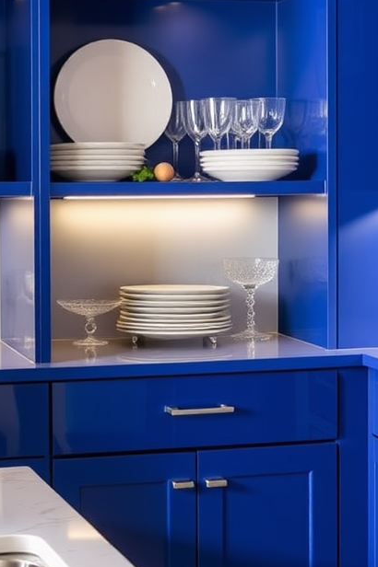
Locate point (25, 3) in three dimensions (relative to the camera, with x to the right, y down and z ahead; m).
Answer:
(-0.42, -0.73, 3.40)

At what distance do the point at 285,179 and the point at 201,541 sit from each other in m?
1.01

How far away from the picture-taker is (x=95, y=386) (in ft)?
10.6

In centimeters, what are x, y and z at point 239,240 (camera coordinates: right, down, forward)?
(15, -13, 393)

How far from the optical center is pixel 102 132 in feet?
12.3

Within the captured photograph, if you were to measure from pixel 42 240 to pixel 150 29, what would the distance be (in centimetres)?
82

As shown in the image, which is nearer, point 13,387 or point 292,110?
point 13,387

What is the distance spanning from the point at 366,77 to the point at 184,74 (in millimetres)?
581

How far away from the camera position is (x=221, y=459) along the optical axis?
10.9ft

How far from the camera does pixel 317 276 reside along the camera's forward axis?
3.60m

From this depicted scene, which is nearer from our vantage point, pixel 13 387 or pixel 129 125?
pixel 13 387

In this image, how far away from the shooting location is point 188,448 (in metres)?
3.30

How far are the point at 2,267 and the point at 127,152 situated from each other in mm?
553

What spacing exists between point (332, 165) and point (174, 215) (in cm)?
57

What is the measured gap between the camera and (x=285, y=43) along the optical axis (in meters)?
3.83

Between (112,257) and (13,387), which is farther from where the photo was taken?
(112,257)

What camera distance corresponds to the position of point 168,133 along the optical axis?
3.75 metres

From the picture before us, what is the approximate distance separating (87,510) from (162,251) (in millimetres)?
925

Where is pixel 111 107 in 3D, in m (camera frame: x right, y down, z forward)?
(-0.22, -0.50, 3.75)

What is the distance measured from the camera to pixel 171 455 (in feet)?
10.8

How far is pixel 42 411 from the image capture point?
319cm
